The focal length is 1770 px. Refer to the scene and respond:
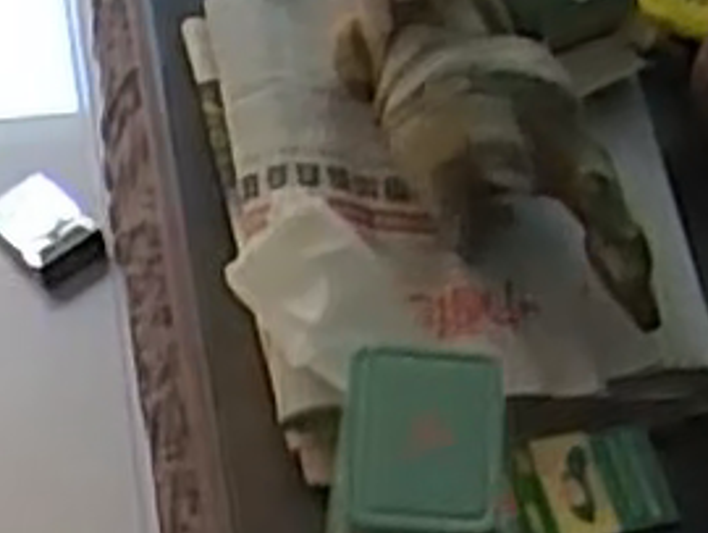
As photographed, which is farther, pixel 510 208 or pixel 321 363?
pixel 510 208

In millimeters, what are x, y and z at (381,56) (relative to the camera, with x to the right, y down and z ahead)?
(14, -107, 902)

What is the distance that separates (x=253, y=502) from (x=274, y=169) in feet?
0.568

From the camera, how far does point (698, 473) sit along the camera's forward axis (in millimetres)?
903

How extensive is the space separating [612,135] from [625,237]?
124 millimetres

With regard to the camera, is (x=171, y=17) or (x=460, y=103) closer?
(x=460, y=103)

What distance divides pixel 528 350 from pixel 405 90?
0.460ft

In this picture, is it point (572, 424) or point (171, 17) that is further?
point (171, 17)

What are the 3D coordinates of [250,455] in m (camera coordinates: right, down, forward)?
(-0.054, 0.099, 0.925)

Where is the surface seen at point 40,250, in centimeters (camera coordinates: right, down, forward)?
(-27.1, -1.4, 152.7)

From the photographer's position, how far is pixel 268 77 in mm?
953

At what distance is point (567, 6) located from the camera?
3.156 ft

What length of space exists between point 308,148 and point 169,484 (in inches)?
12.10

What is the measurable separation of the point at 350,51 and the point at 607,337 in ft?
0.670

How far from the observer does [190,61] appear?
0.985 meters

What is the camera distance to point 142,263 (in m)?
1.200

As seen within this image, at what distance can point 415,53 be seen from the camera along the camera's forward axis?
2.882ft

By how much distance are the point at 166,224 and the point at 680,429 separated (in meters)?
0.410

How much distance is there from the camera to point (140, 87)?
1262 millimetres

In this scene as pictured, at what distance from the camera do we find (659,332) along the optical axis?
86.7 cm

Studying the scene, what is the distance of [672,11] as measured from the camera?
1.001m
